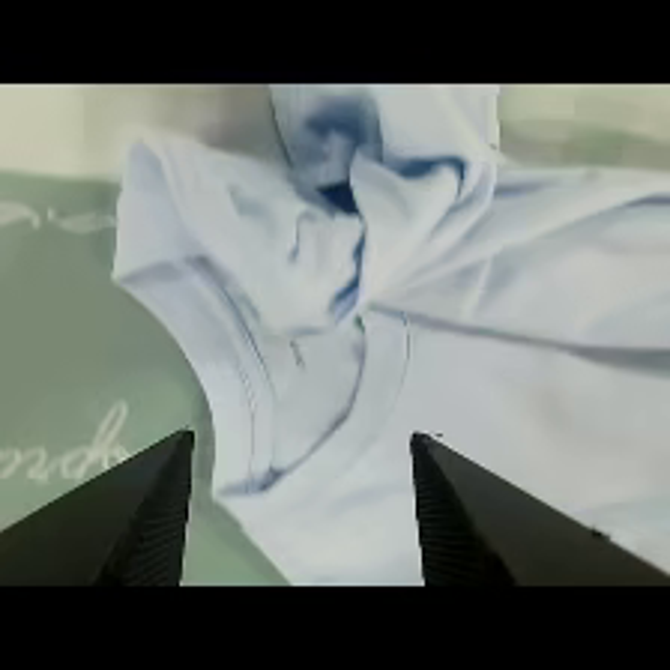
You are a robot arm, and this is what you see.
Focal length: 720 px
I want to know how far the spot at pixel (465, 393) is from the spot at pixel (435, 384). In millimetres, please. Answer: ~20 mm
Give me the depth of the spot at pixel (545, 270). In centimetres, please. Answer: Roughly 38.7 cm.
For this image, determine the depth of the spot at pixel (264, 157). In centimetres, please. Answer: I'd say 31.9 cm.
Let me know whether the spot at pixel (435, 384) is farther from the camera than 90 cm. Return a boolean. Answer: false
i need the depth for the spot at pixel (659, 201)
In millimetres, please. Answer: It's about 392 mm away.
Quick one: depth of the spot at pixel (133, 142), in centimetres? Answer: Roughly 29.9 cm from the viewpoint.
